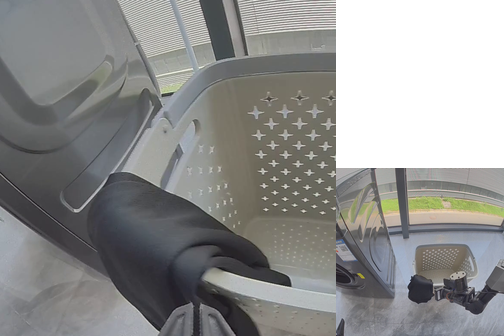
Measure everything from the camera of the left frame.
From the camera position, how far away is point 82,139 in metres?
0.343

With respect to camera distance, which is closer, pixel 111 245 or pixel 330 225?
pixel 111 245

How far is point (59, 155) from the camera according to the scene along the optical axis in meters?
0.310

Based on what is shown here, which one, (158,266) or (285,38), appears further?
(285,38)

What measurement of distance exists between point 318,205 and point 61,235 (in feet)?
1.514

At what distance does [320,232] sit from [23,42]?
60.7 cm

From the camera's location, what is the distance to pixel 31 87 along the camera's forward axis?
0.872 feet

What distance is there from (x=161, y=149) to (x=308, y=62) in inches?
7.88

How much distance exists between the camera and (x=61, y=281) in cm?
57.3

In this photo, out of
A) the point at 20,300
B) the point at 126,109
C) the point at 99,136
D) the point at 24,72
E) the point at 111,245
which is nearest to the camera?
the point at 111,245

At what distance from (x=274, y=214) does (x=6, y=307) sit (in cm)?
88.3

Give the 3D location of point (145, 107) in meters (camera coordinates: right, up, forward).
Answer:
(-0.049, 0.132, 0.477)

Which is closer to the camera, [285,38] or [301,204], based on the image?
[301,204]

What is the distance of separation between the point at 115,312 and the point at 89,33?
0.567 m

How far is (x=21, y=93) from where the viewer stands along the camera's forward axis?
25.6 centimetres

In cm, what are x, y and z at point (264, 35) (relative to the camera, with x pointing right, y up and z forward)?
(32.0, 46.2, 66.2)

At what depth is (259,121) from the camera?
1.001 ft

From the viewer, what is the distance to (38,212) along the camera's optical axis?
0.927 feet

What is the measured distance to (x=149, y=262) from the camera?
0.112 meters

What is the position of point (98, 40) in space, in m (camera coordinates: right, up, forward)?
(-0.121, 0.220, 0.354)

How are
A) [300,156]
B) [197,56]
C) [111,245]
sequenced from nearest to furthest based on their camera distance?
[111,245]
[300,156]
[197,56]

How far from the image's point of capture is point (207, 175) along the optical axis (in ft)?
1.018

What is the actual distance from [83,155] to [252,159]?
0.909ft
